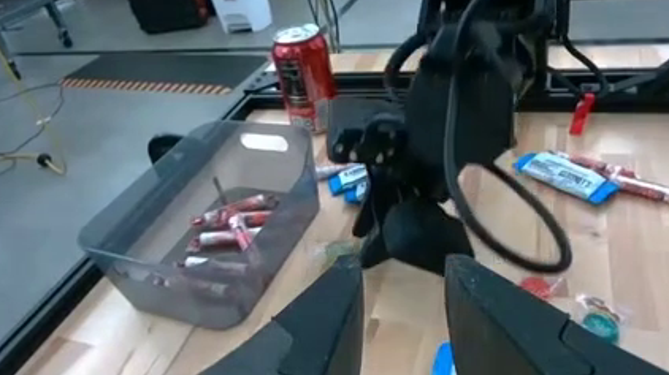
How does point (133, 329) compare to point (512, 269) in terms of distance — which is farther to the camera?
point (133, 329)

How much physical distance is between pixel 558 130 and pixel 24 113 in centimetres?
348.8

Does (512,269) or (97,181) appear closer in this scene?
(512,269)

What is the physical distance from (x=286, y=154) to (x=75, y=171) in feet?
7.693

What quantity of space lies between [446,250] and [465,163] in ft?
0.234

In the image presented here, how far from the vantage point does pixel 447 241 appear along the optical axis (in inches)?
13.14

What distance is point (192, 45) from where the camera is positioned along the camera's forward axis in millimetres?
3700

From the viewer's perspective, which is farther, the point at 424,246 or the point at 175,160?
the point at 175,160

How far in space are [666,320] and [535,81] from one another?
1.054 ft

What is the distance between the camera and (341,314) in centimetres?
7.7

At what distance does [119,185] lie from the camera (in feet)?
7.674

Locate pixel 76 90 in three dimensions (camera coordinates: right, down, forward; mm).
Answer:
(-1673, -630, 3403)

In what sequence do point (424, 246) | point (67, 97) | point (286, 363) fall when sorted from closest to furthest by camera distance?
point (286, 363) → point (424, 246) → point (67, 97)

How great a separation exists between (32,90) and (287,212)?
3.755 metres

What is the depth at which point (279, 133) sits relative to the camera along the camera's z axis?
51.8 cm

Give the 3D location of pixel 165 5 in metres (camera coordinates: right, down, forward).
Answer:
(-1.238, -1.341, 3.819)

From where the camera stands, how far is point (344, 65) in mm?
782

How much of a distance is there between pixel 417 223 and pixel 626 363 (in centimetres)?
26.9

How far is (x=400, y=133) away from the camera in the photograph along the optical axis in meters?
0.351

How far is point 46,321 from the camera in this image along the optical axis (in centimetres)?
45.4

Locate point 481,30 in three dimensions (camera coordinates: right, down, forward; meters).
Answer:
(0.079, -0.085, 0.273)

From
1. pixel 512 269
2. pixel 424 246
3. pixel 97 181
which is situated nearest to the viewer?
pixel 424 246

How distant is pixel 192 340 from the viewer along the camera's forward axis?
0.417 m
